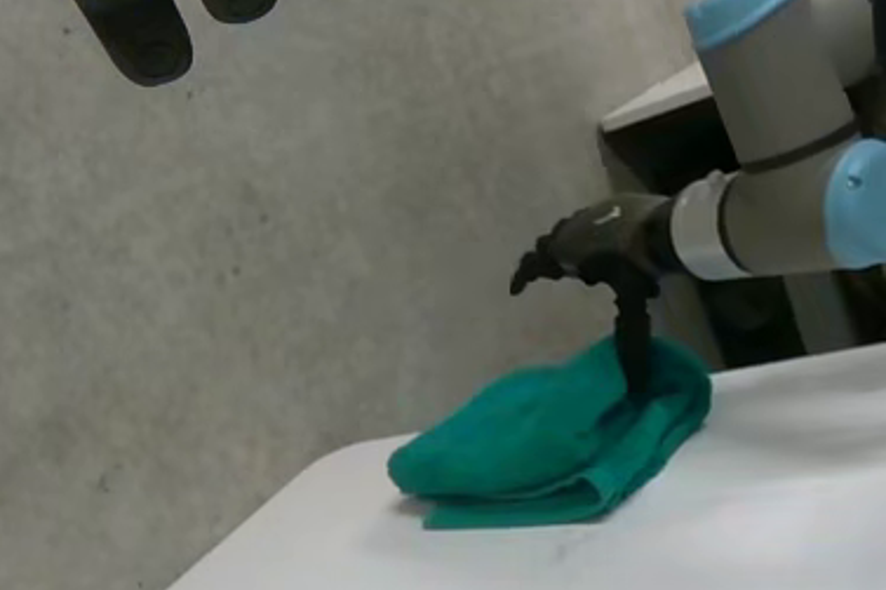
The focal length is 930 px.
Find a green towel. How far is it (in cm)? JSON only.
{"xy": [548, 445], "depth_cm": 58.5}
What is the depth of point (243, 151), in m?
0.962
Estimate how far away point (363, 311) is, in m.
1.071
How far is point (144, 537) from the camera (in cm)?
76.7
